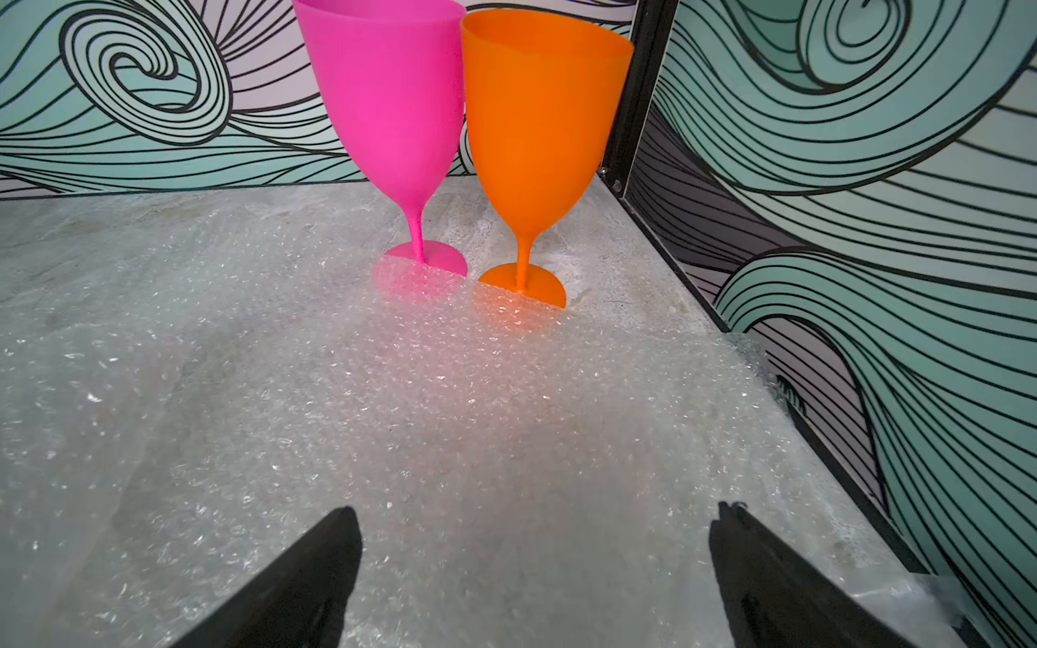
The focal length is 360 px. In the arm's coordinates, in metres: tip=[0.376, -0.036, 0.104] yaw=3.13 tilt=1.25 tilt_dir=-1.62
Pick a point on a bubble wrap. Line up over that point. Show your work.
Bubble wrap: pixel (534, 444)
Going straight down, the gripper lands at: (503, 605)
Offset right in the picture: about 0.015 m
Offset up in the picture: about 0.074 m
Picture right, in the arm's axes = (cos(yaw), sin(yaw)) = (cos(3.13), sin(3.13)) = (-1.000, 0.012)
Picture up, in the arm's axes = (-sin(yaw), cos(yaw)) = (-0.012, -1.000)
Move = offset right * picture right + offset up * picture up = 0.015 * (-1.000, 0.012) + 0.074 * (-0.012, -1.000) = (-0.016, -0.074) m
Target = tip + move = (0.376, -0.036) + (-0.016, -0.074) = (0.360, -0.110) m
Distance to move = sqrt((-0.016)^2 + (-0.074)^2) = 0.076 m
Lined up already (within 0.02 m)? 0.076 >= 0.02, so no
